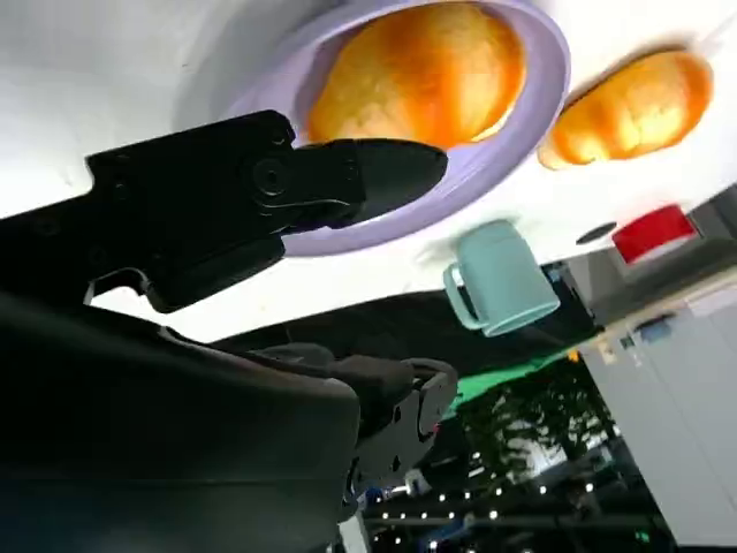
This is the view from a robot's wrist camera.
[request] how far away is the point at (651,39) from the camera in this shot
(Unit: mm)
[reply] 256
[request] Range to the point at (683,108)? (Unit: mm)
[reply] 271
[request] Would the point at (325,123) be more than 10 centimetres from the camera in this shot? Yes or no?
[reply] yes
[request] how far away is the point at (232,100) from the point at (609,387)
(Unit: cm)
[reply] 247.3
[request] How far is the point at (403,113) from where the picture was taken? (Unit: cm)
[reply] 18.5
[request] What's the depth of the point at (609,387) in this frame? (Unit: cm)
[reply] 223.5
